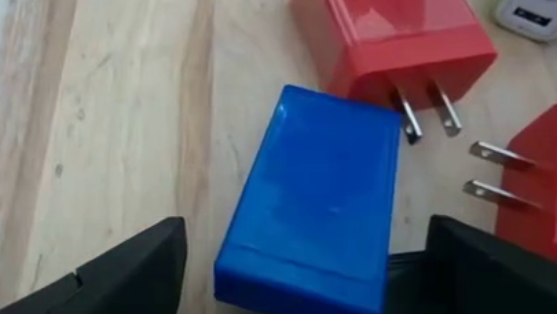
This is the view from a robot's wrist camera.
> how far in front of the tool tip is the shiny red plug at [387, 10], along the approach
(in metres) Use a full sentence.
Measured along the approach axis, the fingertips are short of the shiny red plug at [387, 10] by 0.038 metres.
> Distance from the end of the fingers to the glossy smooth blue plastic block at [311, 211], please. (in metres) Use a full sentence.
The straight-line distance between the gripper tips and the glossy smooth blue plastic block at [311, 211] is 0.014 metres.
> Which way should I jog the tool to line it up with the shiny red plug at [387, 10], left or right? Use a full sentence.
To grasp the shiny red plug at [387, 10], the jaws have to slide right.
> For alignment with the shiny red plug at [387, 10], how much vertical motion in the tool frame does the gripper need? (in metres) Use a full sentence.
Looking through the wrist camera, the vertical separation between the gripper's forward line and the shiny red plug at [387, 10] is 0.050 metres up.
